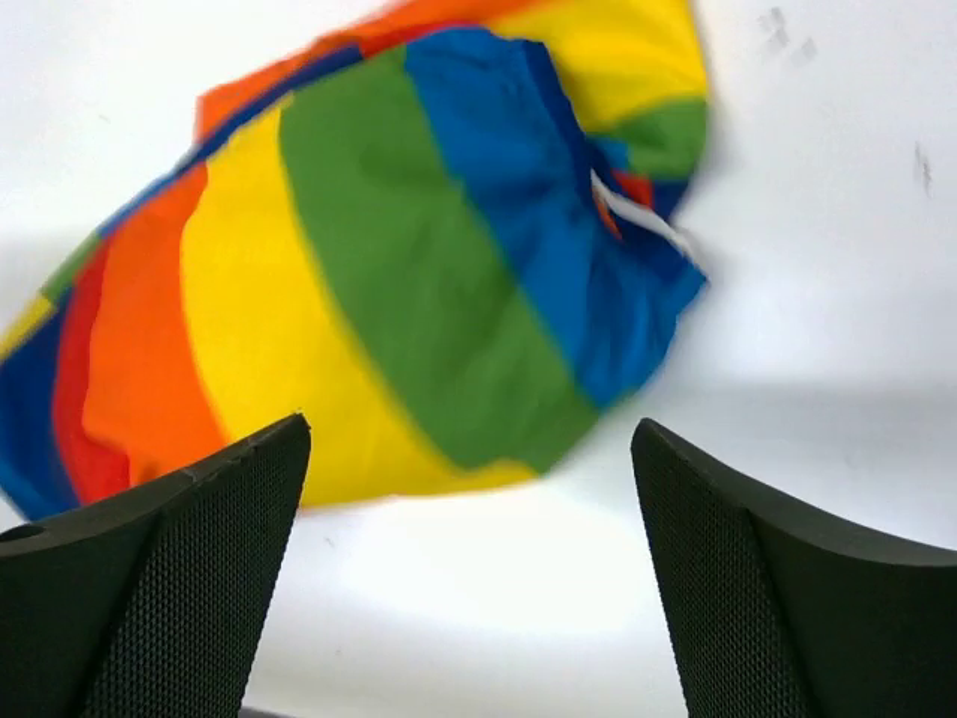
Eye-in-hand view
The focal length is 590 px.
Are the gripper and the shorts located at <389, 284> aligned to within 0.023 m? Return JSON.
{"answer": false}
